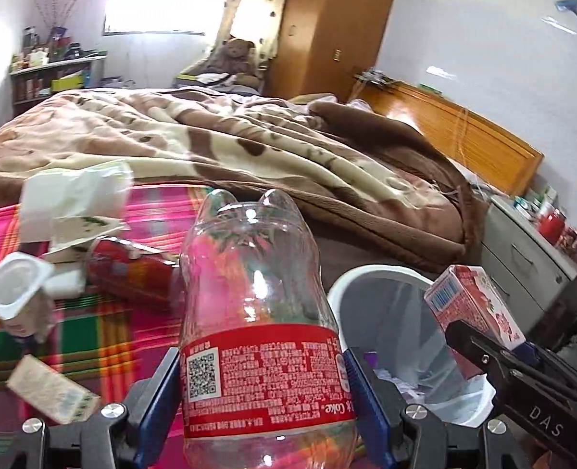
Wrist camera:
Can you tell how far the yogurt cup is from the camera? 14.5 centimeters.
For this image, determine the depth of the surface at (468, 207). 81.6 centimeters.
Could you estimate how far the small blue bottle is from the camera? No small blue bottle in this image.
Given the surface at (186, 123) and the surface at (474, 322), return the one farther from the camera. The surface at (186, 123).
Range to the red can seen at (128, 277)? 21.4 centimeters.
please estimate depth for the bin 32.6 centimeters.
